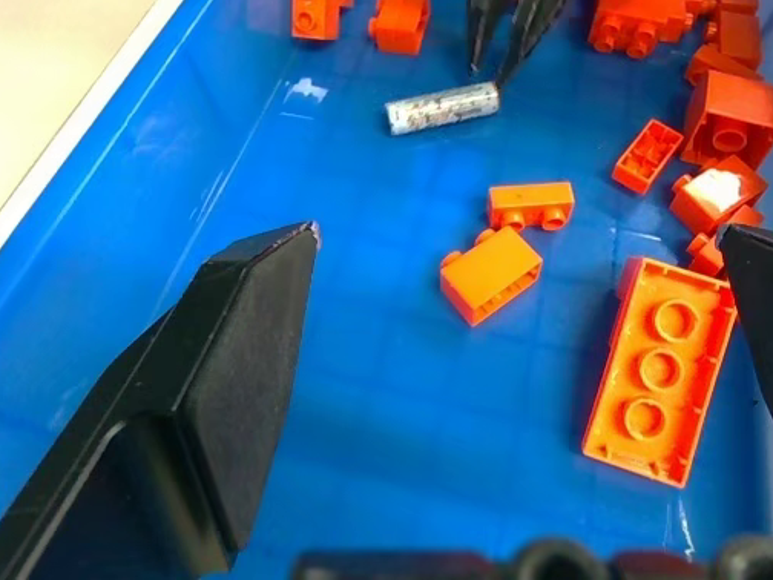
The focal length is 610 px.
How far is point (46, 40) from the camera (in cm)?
27.1
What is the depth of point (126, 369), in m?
0.06
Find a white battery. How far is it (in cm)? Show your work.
Pixel: (465, 103)
Edge pixels: (388, 120), (497, 96)
Size in pixels = √((497 − 388)² + (120 − 96)²) = 112 px
Real size ≈ 4.5 cm
Depth = focal length × real size / size in pixels = 610 × 4.5 / 112 = 24.5 cm
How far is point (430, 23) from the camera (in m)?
0.28
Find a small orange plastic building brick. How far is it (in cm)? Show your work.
Pixel: (486, 276)
Edge pixels: (450, 299), (526, 245)
Size in pixels = √((526 − 450)² + (299 − 245)²) = 93 px
Real size ≈ 3.1 cm
Depth = focal length × real size / size in pixels = 610 × 3.1 / 93 = 20.3 cm
